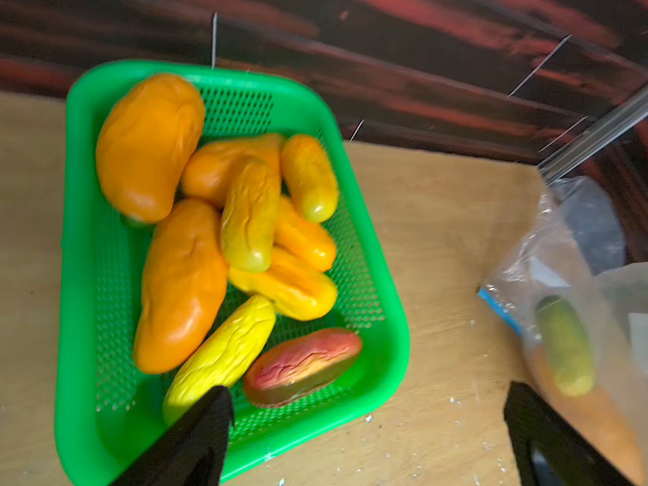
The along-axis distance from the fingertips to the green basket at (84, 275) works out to 130 millimetres.
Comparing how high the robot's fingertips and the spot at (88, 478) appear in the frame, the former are higher.
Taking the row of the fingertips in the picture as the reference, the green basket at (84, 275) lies above it.
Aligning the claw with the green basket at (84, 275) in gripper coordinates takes 204 millimetres to the left and 53 millimetres down.
